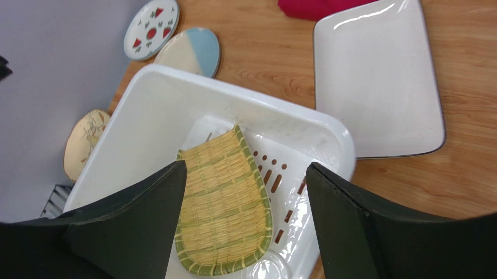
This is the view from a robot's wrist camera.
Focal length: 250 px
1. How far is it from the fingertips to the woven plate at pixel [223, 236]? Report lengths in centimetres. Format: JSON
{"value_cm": 28.2}
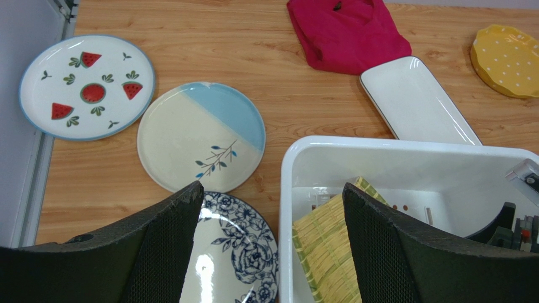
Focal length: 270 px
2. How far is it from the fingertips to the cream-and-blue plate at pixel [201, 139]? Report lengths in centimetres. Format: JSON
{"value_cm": 33.6}
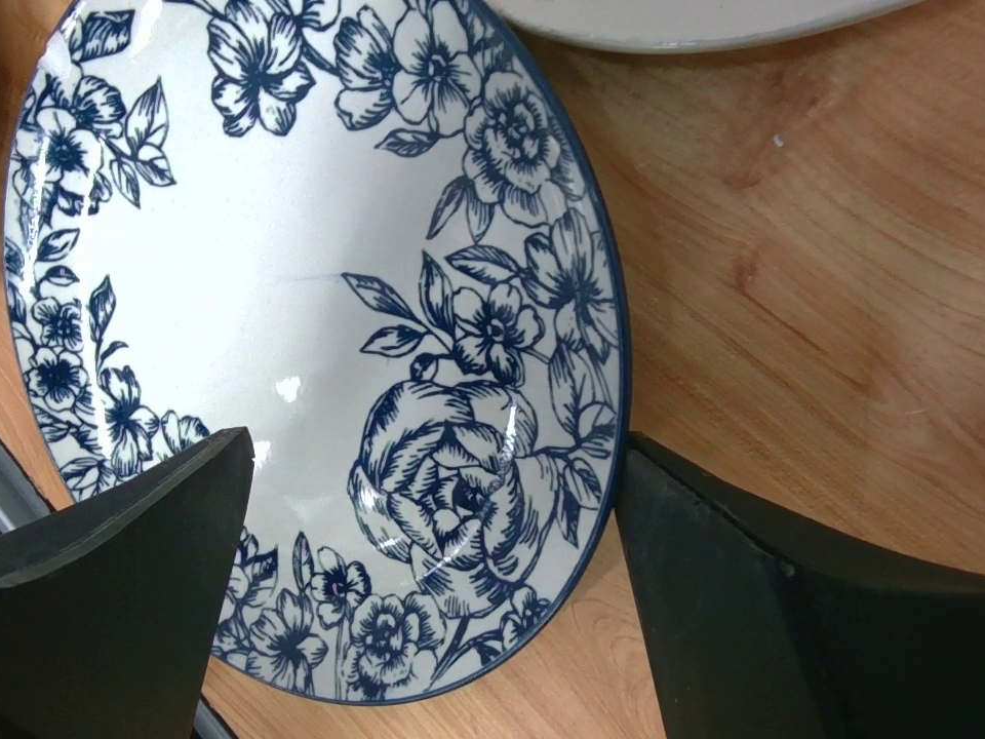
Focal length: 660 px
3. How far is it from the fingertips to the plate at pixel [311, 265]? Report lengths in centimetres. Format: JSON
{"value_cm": 6.6}
